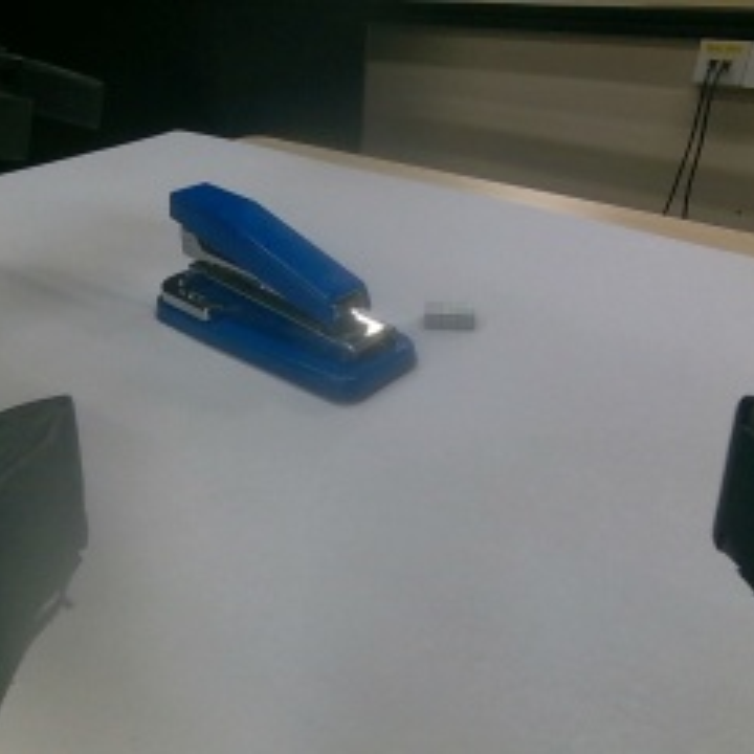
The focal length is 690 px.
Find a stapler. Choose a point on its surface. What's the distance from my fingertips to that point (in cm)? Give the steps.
Where the fingertips would meet: pixel (389, 416), depth ≈ 11.2 cm
Stapler: pixel (265, 296), depth ≈ 30.4 cm
Forward = object depth - fingertip depth = 30.4 - 11.2 = 19.2 cm
Right of the fingertips ≈ -4.0 cm
Down from the fingertips ≈ -4.2 cm
Distance = √(forward² + right² + down²) = √(19.2² + (-4.0)² + (-4.2)²) = 20.1 cm
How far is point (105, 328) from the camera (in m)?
0.34
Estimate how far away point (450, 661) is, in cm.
17.4
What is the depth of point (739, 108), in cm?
127.5
